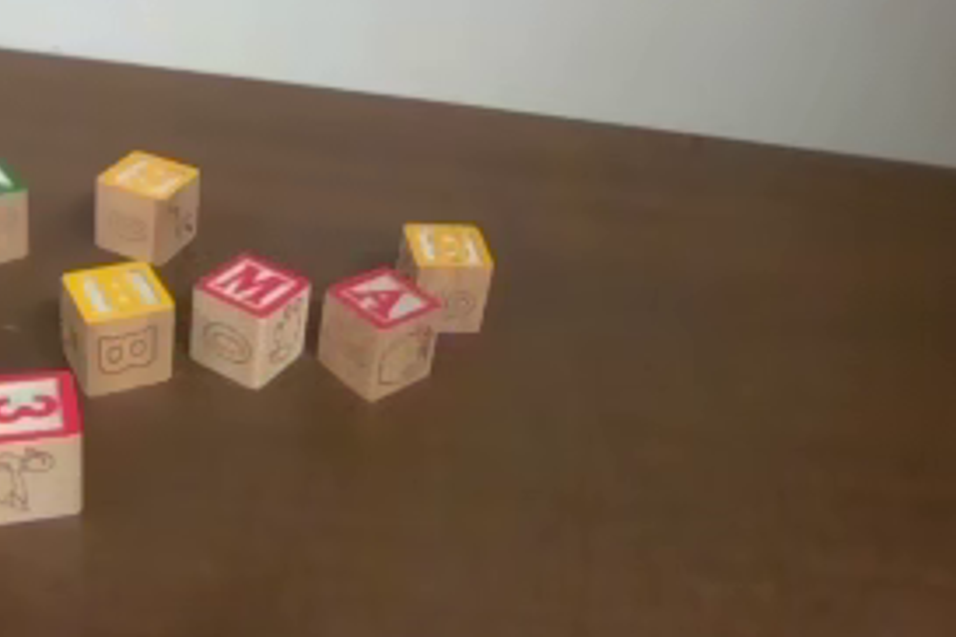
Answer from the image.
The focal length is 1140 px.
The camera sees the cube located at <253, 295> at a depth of 15 in.
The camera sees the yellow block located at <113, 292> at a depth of 15 in.
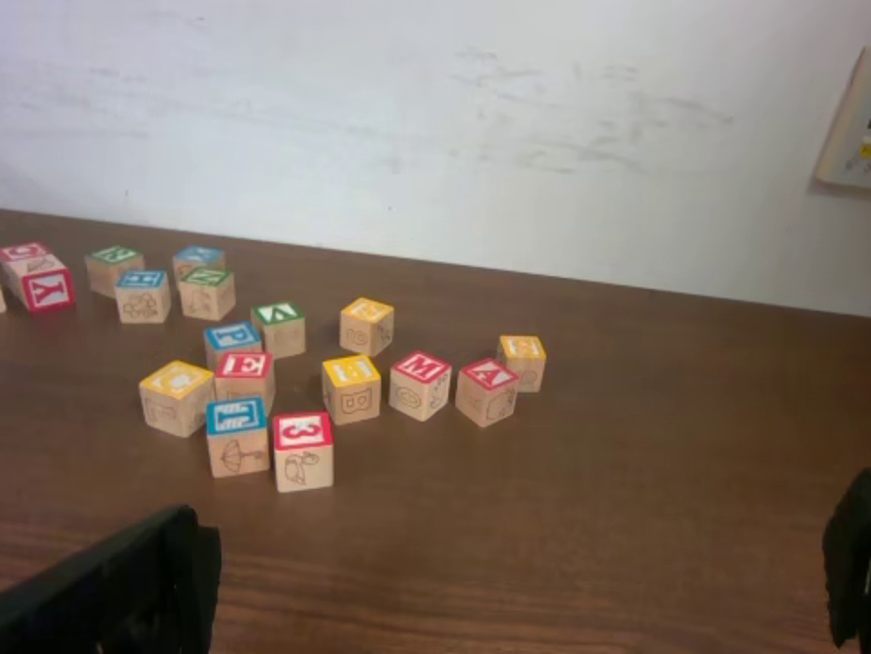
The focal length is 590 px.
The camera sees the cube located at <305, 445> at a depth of 12 in.
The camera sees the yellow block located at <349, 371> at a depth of 15 in.
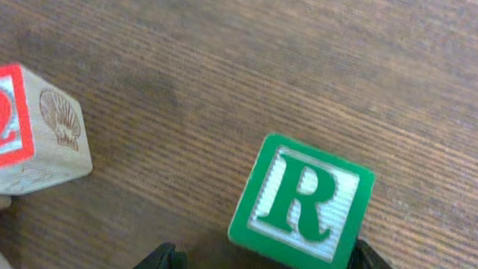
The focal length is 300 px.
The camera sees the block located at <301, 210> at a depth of 3 in.
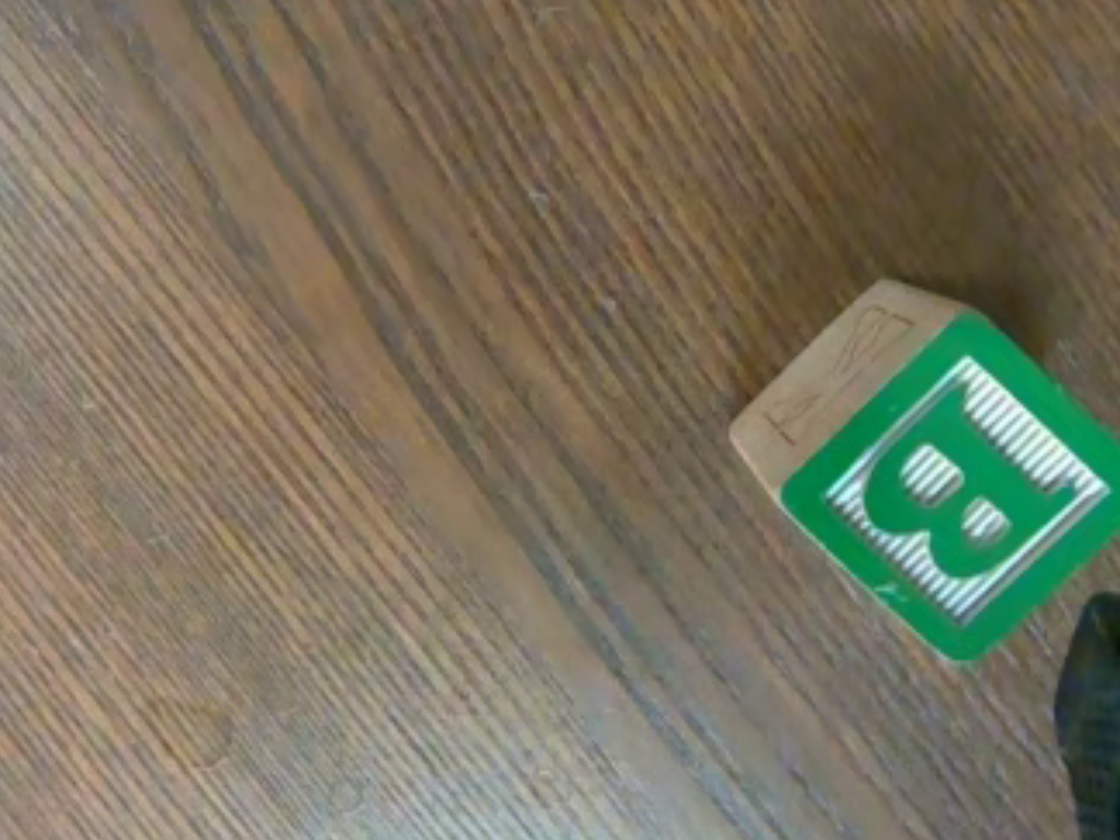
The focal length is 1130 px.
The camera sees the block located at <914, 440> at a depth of 5 in.
